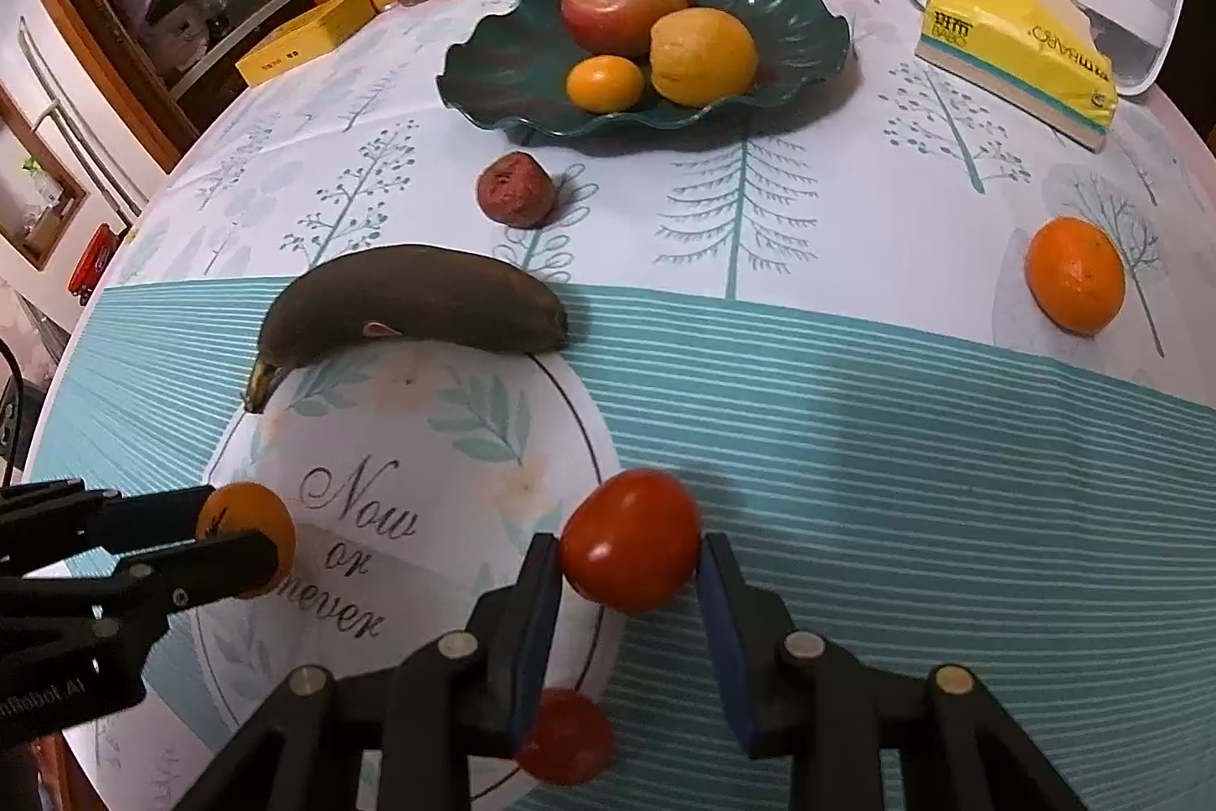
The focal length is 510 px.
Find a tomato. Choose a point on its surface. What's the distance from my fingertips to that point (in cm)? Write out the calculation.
Where the fingertips would meet: pixel (632, 555), depth ~ 12.9 cm
Tomato: pixel (633, 539), depth ~ 10.5 cm
Ahead = object depth - fingertip depth = 10.5 - 12.9 = -2.4 cm
Right of the fingertips ~ 0.0 cm
Down from the fingertips ~ -1.0 cm
Total distance = sqrt(ahead**2 + right**2 + down**2) = sqrt((-2.4)**2 + 0.0**2 + (-1.0)**2) = 2.6 cm
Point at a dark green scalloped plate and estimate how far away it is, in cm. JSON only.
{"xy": [507, 77], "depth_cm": 25.4}
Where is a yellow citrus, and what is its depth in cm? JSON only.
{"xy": [703, 54], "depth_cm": 18.2}
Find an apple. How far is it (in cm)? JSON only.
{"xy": [615, 2], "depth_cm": 19.8}
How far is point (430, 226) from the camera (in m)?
0.214
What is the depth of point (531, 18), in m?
0.280
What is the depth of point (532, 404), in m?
0.167
